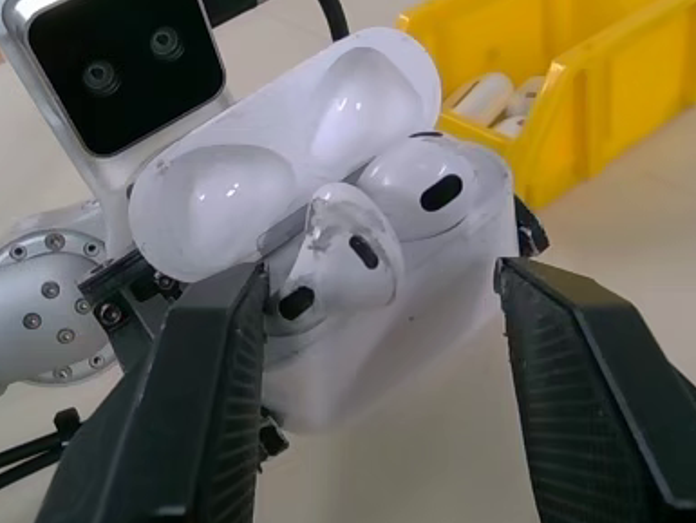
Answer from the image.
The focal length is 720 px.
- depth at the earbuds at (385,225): 106mm
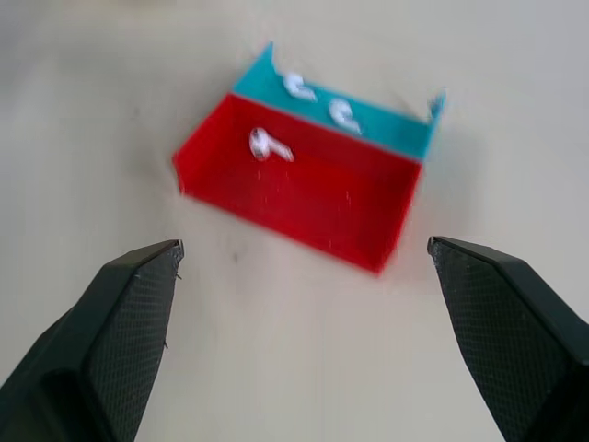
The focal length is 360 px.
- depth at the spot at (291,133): 279mm
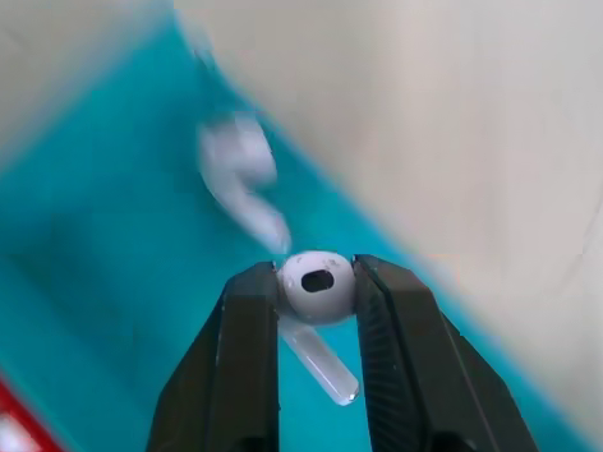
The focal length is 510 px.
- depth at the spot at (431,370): 64mm
